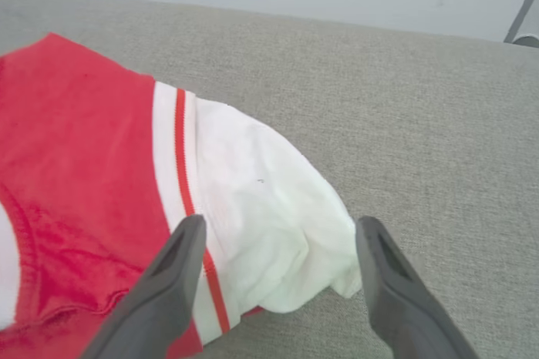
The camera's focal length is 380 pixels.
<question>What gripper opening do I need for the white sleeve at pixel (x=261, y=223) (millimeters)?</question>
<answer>It measures about 50mm.</answer>
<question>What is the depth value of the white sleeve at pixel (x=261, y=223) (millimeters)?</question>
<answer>I'd say 140mm.</answer>
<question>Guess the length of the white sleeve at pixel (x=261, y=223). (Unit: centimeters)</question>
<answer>Estimated 8.1cm.</answer>
